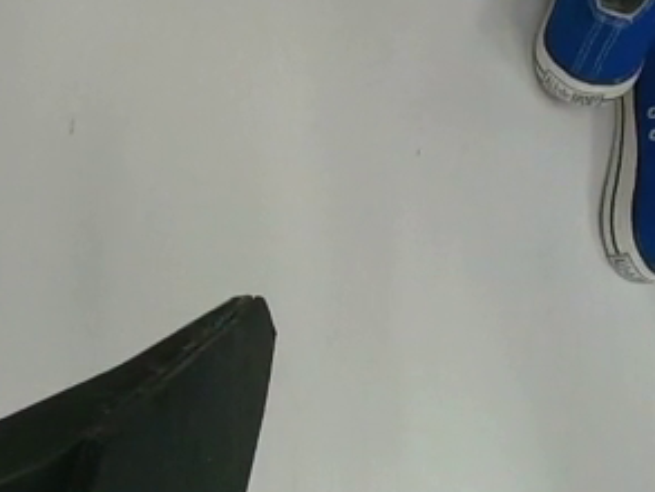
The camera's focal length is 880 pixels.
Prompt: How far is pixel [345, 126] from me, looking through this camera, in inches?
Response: 17.8

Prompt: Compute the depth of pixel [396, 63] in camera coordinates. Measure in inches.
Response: 19.0

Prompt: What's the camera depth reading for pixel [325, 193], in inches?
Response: 17.3

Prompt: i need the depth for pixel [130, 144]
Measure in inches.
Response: 15.2

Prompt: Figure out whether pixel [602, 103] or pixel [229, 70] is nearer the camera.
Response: pixel [229, 70]

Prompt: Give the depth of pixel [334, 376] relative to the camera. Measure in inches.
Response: 16.5

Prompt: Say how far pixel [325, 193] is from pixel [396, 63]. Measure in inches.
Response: 3.8

